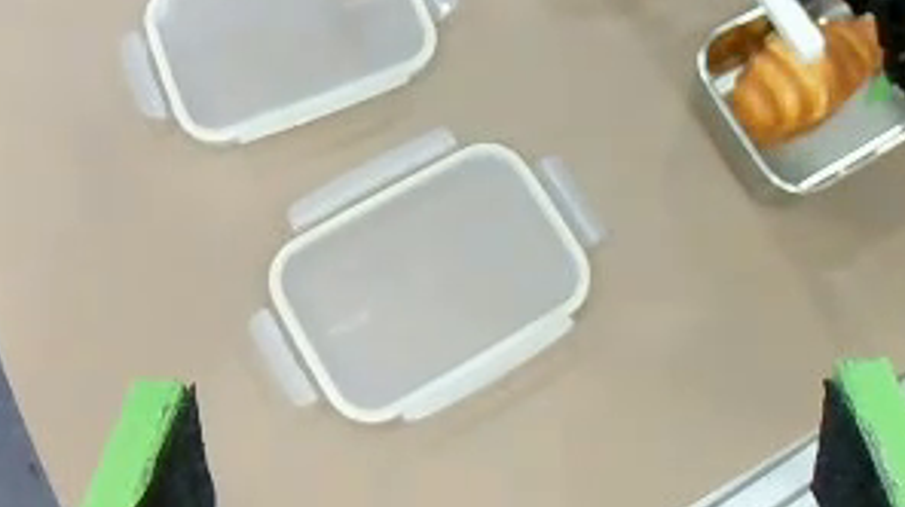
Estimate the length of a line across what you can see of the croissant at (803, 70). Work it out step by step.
True span ≈ 6.8 cm
Opposite edges: (773, 35), (836, 109)
Span in pixels = √((836 - 773)² + (109 - 35)²) = 97 px
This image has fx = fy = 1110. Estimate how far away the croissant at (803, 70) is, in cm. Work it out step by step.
Depth = focal length · true span / span in pixels = 1110 · 6.8 / 97 = 77.8 cm
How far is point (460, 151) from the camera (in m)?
0.74
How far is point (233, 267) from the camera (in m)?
0.69
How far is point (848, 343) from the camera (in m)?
0.71
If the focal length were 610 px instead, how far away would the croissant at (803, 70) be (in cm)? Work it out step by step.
Depth = focal length · true span / span in pixels = 610 · 6.8 / 97 = 42.8 cm
